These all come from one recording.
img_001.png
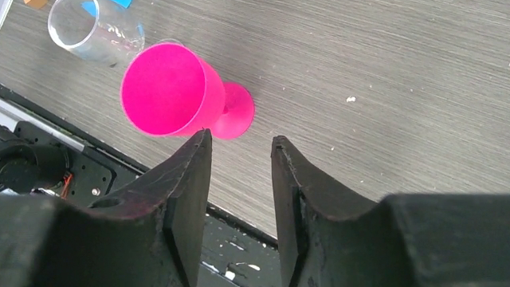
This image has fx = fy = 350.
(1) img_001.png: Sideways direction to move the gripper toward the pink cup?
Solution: left
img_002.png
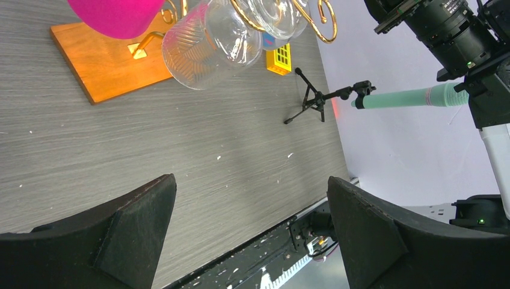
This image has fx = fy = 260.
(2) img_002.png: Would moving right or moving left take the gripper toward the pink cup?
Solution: left
